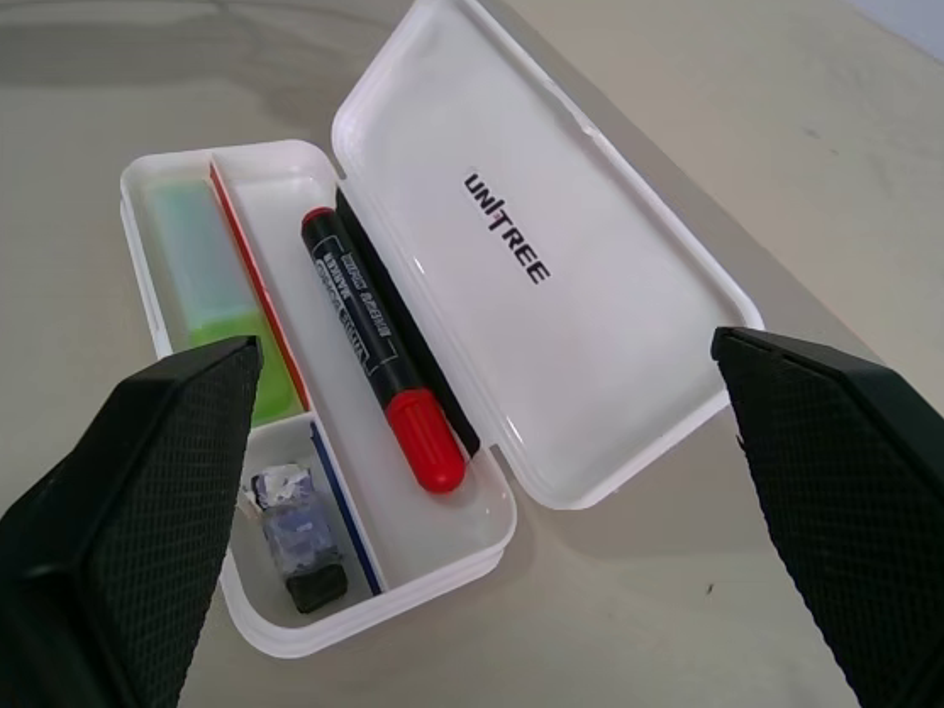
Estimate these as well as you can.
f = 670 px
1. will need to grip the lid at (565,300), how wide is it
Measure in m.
It's about 0.092m across.
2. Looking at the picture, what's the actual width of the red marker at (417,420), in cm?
I'd estimate 1.6cm.
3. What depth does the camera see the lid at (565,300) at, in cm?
Maybe 22.2cm.
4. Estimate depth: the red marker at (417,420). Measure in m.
Its depth is about 0.218m.
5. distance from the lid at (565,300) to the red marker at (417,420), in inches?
I get 2.5in.
